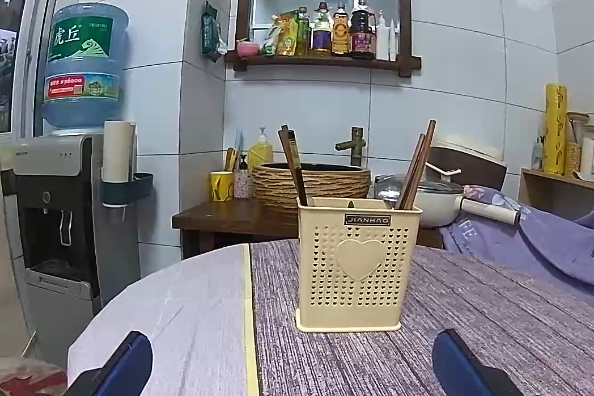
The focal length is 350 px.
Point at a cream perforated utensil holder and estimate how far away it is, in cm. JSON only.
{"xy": [355, 244], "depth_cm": 38.7}
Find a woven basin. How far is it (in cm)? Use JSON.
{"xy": [324, 180], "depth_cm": 97.0}
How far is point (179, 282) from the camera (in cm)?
54.0
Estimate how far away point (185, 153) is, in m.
1.072
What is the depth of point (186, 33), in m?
0.947
